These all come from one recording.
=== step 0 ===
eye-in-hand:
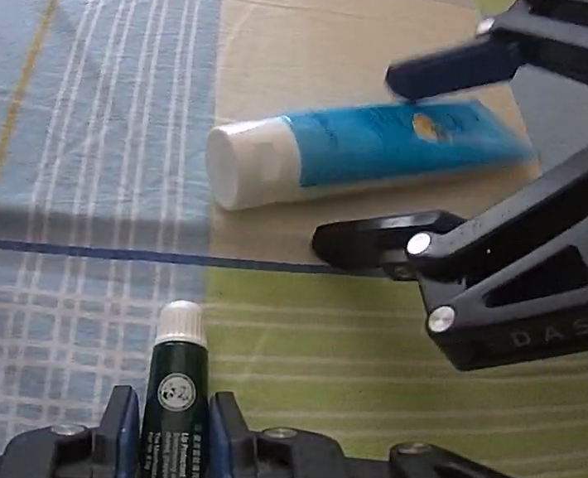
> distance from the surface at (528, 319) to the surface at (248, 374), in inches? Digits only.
3.2
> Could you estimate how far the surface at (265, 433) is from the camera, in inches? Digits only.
4.2
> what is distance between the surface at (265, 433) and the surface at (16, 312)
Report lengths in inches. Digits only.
3.8
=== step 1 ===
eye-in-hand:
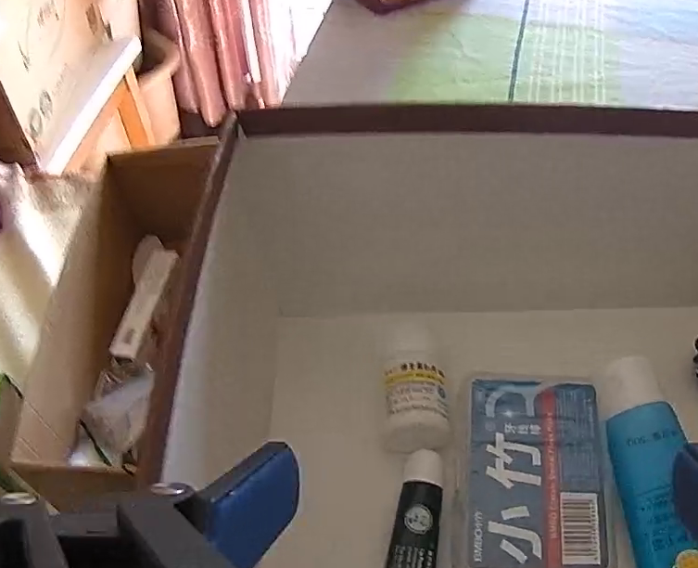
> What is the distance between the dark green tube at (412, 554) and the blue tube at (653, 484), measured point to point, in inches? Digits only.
3.6
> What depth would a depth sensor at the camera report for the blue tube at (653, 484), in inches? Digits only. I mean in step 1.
8.9
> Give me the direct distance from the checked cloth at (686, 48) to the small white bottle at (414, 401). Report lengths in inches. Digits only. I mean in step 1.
14.4
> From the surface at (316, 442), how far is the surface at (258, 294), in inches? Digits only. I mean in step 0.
3.6
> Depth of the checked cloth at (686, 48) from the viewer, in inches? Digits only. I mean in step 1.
17.5
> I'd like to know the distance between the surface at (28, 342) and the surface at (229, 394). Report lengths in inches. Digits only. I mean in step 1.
21.2
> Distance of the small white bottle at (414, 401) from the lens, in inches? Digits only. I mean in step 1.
9.9
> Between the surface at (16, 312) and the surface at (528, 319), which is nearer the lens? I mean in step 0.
surface at (528, 319)
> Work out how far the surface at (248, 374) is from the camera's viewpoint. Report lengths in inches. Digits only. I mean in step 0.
6.9
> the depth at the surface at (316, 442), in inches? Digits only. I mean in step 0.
3.9
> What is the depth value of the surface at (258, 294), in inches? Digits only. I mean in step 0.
7.5
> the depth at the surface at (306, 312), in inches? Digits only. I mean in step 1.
12.1
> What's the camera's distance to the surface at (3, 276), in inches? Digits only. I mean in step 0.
6.7
